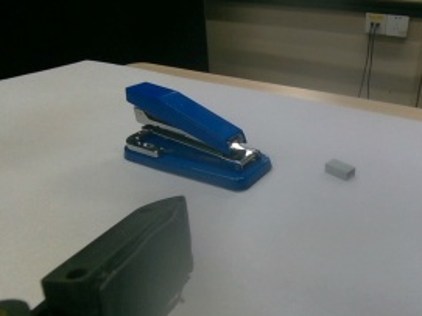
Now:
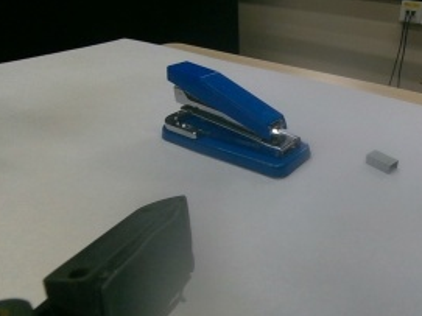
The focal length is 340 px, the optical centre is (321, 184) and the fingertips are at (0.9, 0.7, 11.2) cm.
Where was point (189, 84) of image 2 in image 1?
[149, 105]
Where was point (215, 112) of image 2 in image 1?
[176, 131]
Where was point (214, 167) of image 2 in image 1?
[176, 184]
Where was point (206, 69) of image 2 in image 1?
[165, 89]
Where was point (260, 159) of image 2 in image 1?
[221, 174]
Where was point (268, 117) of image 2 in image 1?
[227, 133]
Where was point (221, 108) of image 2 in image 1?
[181, 126]
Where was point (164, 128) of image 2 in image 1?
[126, 148]
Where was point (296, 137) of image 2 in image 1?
[256, 151]
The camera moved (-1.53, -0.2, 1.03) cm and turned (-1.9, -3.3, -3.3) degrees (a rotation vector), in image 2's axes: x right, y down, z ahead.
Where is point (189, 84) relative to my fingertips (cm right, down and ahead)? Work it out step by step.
In image 1: (149, 105)
Lens distortion: small, but the parallax is too slight for a reliable depth
Depth by eye: about 27.3 cm
Right of the camera = (x - centre x) * depth / focal length = (189 - 321) * 27.3 / 340 = -10.6 cm
Down from the camera = (y - centre y) * depth / focal length = (84 - 184) * 27.3 / 340 = -8.0 cm
From the fingertips = (right, down, depth) - fingertips = (-10.6, -8.0, 27.3) - (0.9, 0.7, 11.2) = (-11.5, -8.7, 16.1) cm
Is that point where the fingertips would close? no
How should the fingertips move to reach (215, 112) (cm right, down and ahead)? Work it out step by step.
In image 1: (176, 131)
Lens distortion: small
Without the rotation = (176, 131) rotated by (1.9, 3.3, 3.3) degrees = (201, 113)
Shift in x = 201 - 215 = -14 px
Pixels from centre = 201 - 321 = -120 px
Depth = (focal length * move right - pixels from centre * move ahead) / shift = (340 * (-1.53) - (-120) * 1.03) / (-14) = (-520.2 - (-123.6)) / (-14) = -396.6 / (-14) = 28.3 cm
Right of the camera = (x - centre x) * depth / focal length = (215 - 321) * 28.3 / 340 = -8.8 cm
Down from the camera = (y - centre y) * depth / focal length = (112 - 184) * 28.3 / 340 = -6.0 cm
From the fingertips = (right, down, depth) - fingertips = (-8.8, -6.0, 28.3) - (0.9, 0.7, 11.2) = (-9.7, -6.7, 17.1) cm
Is that point where the fingertips would close? no
